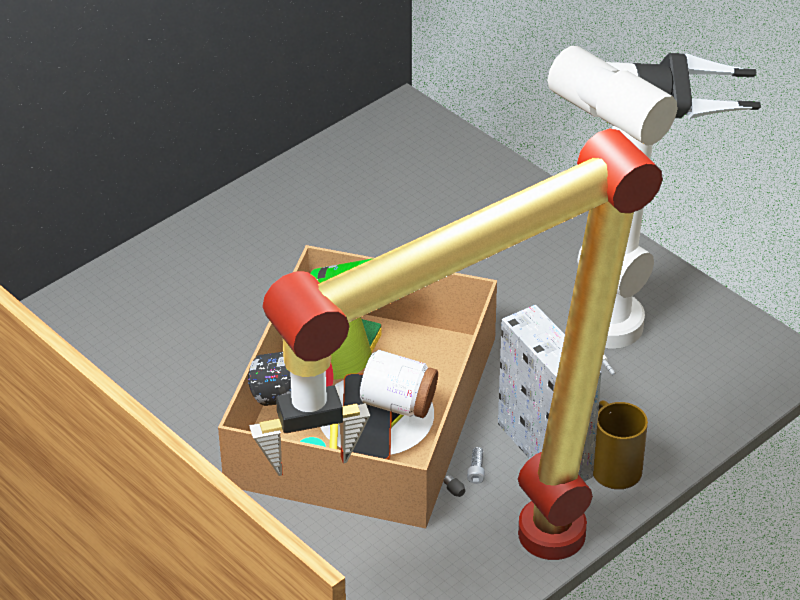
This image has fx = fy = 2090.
(1) need width of the jar at pixel (398,384)
Solution: roughly 0.10 metres
(2) Hey, how wide's the mug at pixel (619,444)?
Solution: roughly 0.07 metres
(3) I'd like to know the distance between the bolt at pixel (476,467) and the plug at pixel (454,486).
Solution: roughly 0.05 metres
(4) How far does the mug at pixel (619,444) extend at its longest?
Solution: roughly 0.12 metres
